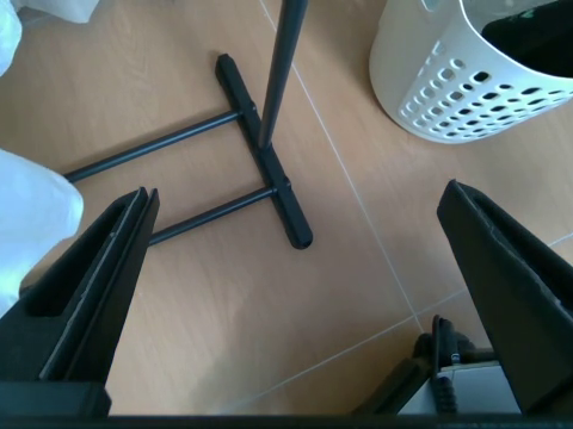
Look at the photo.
Could you estimate how far pixel <332, 45> is from the camera? (Unit: inches)
Seen from the camera, pixel <332, 45> lies at a depth of 33 in.
distance from pixel <373, 180> to pixel <404, 81>? (Unit: inches)
In the real scene, pixel <373, 180> and pixel <404, 81> are separated by 8 in, point to point.
how far between pixel <259, 296> and pixel <246, 384>
(Unit: inches)
A string stretched from pixel <259, 296> to pixel <246, 384> would measure 6 in.
